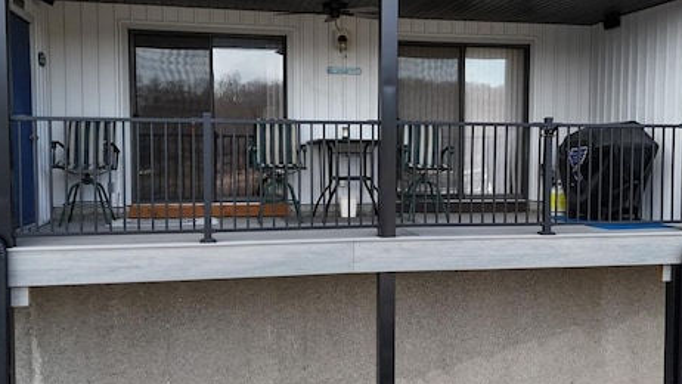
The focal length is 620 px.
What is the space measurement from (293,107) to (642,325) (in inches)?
164

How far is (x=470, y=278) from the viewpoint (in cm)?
579

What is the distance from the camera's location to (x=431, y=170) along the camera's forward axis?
596cm

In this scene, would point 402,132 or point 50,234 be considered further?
point 402,132

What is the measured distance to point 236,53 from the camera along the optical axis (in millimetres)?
6527

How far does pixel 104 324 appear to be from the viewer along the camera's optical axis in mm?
5379

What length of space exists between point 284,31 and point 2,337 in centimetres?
387

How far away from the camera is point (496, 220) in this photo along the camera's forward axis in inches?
218

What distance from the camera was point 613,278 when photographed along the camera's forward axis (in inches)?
235

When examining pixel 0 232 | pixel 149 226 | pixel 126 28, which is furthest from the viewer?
pixel 126 28

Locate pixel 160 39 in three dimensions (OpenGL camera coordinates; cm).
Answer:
(-182, 155, -639)

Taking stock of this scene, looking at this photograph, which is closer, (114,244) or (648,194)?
(114,244)

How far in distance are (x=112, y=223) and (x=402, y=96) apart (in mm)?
3304

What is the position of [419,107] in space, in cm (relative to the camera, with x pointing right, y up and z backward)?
(89, 95, -692)

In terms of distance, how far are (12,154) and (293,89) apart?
9.85 feet

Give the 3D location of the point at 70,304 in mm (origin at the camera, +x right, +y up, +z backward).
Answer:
(-2258, -944, -5310)

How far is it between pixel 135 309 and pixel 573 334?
4.10 meters

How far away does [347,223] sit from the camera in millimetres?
5320

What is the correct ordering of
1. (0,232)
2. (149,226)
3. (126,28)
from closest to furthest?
(0,232)
(149,226)
(126,28)

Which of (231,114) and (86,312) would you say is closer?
(86,312)

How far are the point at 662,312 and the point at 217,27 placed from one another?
5280 mm

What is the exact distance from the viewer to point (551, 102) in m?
6.88

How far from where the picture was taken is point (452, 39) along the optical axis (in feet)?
22.2
